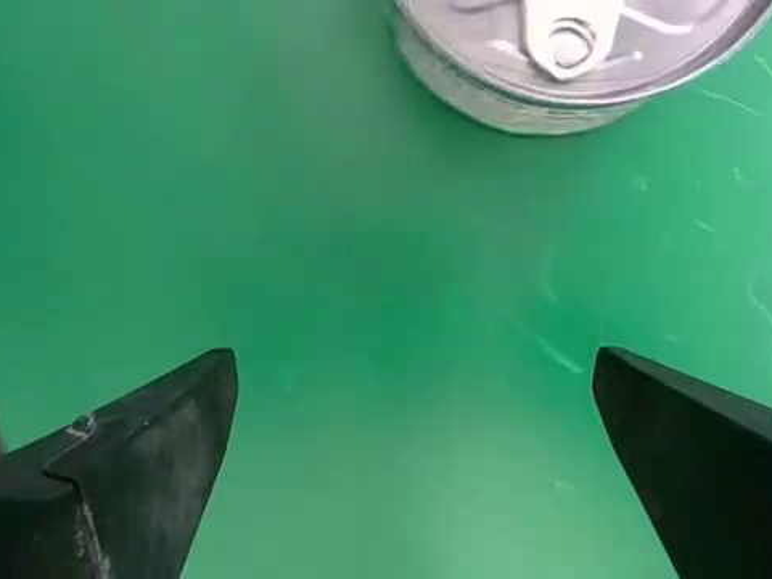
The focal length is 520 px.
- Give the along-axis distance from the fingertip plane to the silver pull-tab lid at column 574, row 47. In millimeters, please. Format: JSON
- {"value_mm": 20}
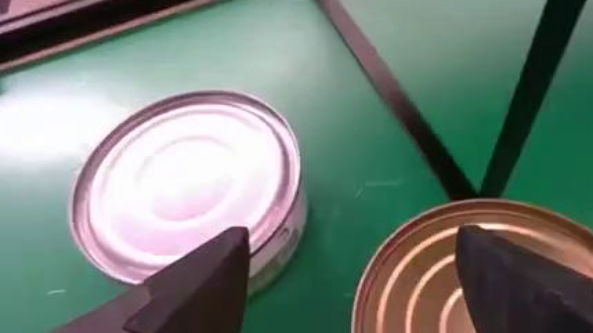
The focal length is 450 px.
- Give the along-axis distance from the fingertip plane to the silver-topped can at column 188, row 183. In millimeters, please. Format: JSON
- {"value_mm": 50}
